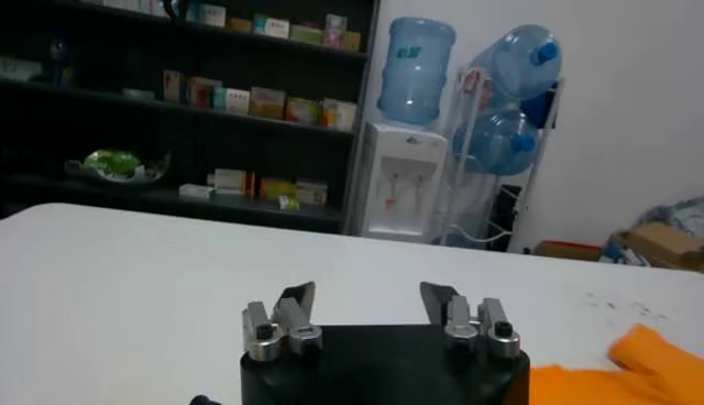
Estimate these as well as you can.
[request] Between the spot at (459, 225) and the spot at (99, 347), what's the distance? Use m. Format: JSON
[reply] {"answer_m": 1.87}
[request] Can you see whether the spot at (580, 32) or the spot at (631, 184) is farther from the camera? Format: JSON
[reply] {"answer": "spot at (631, 184)"}
[request] distance camera the spot at (99, 347)
Use m. Format: JSON
[reply] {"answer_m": 0.31}
[request] The spot at (459, 225) is how far from the camera? Use m. Format: JSON
[reply] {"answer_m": 2.00}
[request] How far is the spot at (631, 184) away from the spot at (420, 46)? Use m. Format: JSON
[reply] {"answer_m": 1.55}
